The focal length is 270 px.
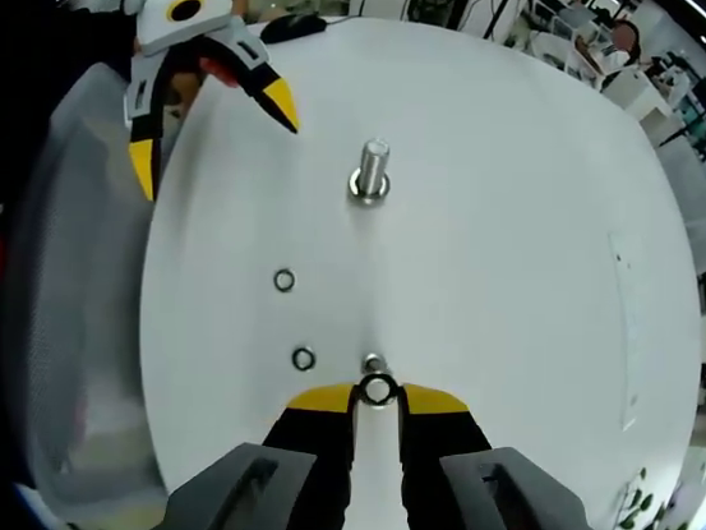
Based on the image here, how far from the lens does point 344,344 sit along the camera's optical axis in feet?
0.68

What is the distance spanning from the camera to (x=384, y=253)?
0.23 m

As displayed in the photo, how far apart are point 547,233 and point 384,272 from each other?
198 mm

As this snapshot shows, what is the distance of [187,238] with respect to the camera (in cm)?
22.5

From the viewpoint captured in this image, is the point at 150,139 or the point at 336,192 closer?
the point at 150,139

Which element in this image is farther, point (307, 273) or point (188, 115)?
point (188, 115)

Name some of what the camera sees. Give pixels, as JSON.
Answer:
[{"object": "small metal held washer", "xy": [378, 390]}]

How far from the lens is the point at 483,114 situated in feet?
0.95

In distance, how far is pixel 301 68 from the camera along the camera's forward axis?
29.5cm

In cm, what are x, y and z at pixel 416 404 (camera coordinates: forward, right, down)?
(9.0, 2.3, 5.2)

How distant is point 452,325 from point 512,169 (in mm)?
203

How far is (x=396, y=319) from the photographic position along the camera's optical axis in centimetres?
21.6

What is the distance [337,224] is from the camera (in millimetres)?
235

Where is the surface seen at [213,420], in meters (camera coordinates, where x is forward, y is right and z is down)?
(0.183, -0.122, 0.133)

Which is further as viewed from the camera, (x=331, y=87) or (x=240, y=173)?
(x=331, y=87)

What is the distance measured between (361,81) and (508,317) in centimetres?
32.5

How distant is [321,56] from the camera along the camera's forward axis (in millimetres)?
305

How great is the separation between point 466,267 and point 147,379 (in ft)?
1.06
